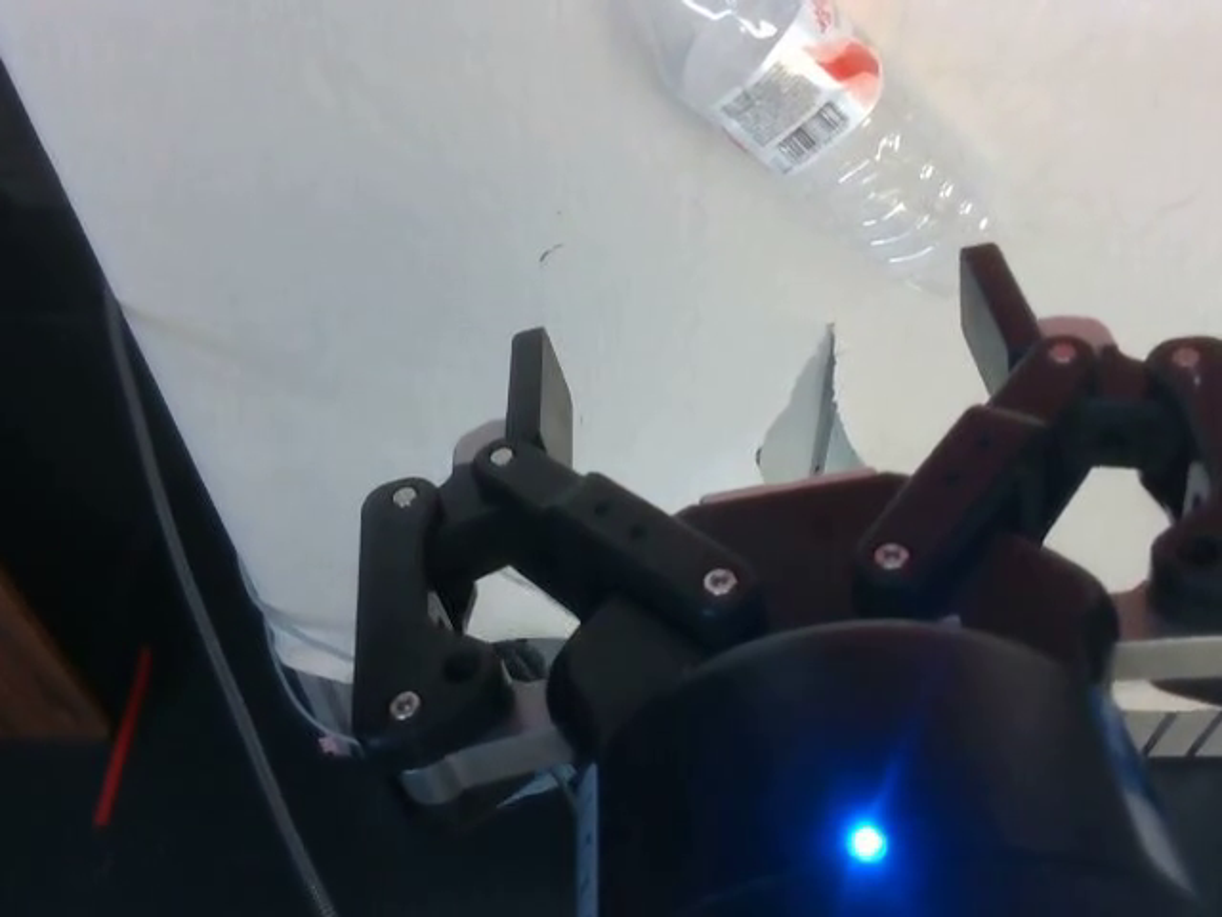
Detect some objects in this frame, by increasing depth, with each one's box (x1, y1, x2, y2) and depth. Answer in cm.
1. clear plastic bottle: [630, 0, 989, 292], 43.8 cm
2. red stick: [94, 646, 151, 829], 106.6 cm

